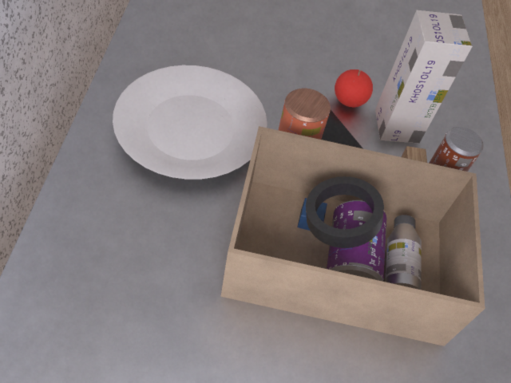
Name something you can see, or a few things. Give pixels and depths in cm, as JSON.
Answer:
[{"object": "box", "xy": [421, 75], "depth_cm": 82.1}, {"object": "plate", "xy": [188, 121], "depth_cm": 90.8}]

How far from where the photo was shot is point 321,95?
81.0 cm

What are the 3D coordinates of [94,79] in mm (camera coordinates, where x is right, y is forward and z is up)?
(-269, 944, 188)

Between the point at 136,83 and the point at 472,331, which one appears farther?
the point at 136,83

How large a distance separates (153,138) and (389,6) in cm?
59.5

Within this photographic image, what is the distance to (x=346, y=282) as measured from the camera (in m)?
0.652

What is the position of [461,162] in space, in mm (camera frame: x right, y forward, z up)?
(283, 775, 40)

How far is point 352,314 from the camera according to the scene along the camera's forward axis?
2.348ft

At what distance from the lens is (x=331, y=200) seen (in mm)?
852

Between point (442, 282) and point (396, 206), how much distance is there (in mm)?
130

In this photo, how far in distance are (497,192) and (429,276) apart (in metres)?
0.214

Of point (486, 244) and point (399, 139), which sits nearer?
point (486, 244)

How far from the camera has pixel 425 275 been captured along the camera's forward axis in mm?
795

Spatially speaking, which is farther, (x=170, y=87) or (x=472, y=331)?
(x=170, y=87)

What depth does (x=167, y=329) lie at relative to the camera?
2.325 feet

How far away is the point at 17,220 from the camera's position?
1.063 meters

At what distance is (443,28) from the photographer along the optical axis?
0.793m

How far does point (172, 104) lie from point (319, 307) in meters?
0.420
